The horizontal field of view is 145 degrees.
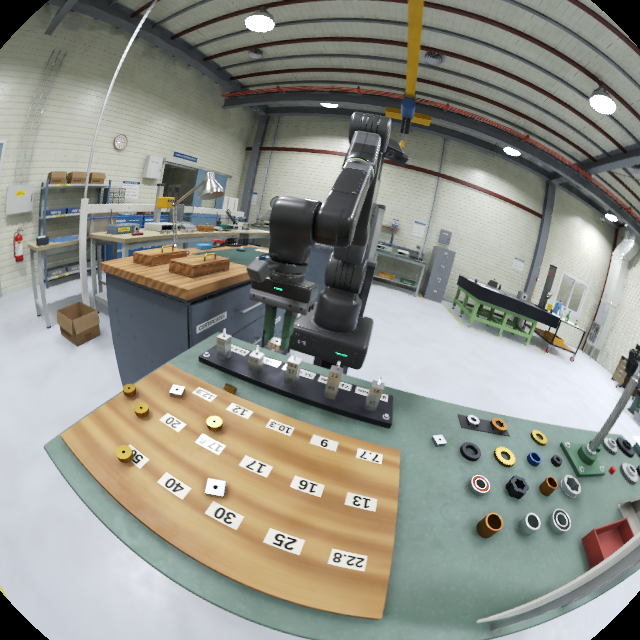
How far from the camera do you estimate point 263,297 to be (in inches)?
16.90

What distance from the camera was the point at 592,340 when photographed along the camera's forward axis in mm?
4448

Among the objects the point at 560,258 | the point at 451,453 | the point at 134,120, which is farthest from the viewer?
the point at 560,258

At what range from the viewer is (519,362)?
3.041 metres

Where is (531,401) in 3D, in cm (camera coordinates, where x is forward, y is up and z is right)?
(200.6, -90.3, 234.4)

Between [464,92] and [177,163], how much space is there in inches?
238.45

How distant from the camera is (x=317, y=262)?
352.0 cm

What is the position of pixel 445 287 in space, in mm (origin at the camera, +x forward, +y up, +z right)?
(5569, 786, 3037)

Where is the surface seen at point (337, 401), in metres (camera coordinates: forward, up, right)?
(0.484, -0.162, 0.035)

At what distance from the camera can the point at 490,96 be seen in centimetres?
260.5

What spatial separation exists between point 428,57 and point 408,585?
5.341m

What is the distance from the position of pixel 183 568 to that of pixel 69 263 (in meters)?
4.754

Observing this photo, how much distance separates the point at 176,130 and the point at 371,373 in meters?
5.975

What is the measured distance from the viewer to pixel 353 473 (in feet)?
1.077

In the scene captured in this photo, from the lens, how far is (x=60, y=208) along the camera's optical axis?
214.9 cm

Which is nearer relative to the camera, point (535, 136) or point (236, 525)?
point (236, 525)

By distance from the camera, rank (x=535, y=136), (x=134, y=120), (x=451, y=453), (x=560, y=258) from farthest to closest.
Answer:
1. (x=560, y=258)
2. (x=535, y=136)
3. (x=134, y=120)
4. (x=451, y=453)

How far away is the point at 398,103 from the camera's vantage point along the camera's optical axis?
3.551m

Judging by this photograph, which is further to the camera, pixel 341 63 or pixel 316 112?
pixel 316 112

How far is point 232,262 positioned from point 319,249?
94.02 inches

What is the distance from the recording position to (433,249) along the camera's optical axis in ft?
19.147

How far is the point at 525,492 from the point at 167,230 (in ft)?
9.188

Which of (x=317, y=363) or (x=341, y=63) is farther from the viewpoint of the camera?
(x=341, y=63)
